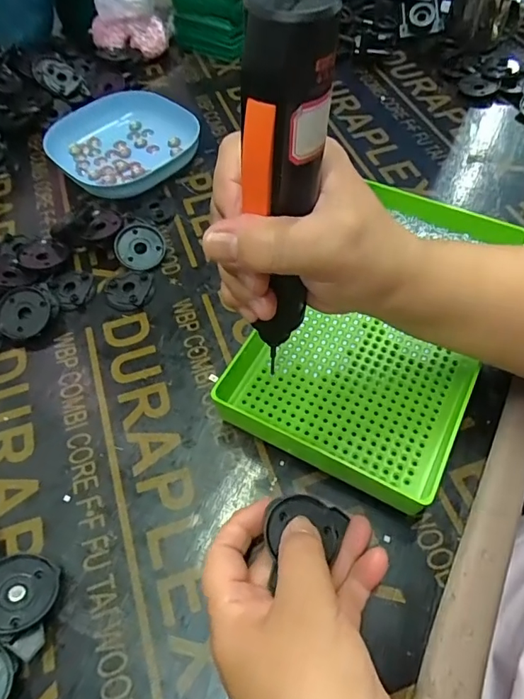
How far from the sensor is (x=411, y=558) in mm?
291

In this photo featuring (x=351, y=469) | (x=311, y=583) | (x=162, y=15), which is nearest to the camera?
(x=311, y=583)

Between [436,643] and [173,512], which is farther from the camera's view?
[173,512]

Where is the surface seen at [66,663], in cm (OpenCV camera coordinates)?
(-10.8, 17.4, 26.8)

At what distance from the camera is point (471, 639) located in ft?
0.853

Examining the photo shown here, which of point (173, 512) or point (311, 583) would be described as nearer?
point (311, 583)

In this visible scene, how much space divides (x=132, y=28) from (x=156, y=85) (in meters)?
0.073

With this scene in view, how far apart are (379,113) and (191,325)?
1.130 ft

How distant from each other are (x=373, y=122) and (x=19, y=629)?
54.8cm

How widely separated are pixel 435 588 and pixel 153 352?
0.822 feet

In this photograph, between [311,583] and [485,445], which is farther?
[485,445]

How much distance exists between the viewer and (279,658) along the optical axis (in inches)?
7.87

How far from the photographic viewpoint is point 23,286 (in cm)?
39.3

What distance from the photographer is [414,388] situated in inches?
13.36

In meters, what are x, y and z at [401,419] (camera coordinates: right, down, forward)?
(0.094, 0.047, 0.328)

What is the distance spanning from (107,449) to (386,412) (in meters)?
0.194

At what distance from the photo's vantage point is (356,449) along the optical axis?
1.041ft

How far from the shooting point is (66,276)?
1.373 ft

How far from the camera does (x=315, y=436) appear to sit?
1.062 feet

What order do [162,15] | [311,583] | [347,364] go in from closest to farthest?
[311,583]
[347,364]
[162,15]

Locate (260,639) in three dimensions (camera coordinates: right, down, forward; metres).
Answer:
(-0.001, 0.125, 0.209)

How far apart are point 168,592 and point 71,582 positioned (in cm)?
5.9

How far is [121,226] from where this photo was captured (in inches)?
17.03
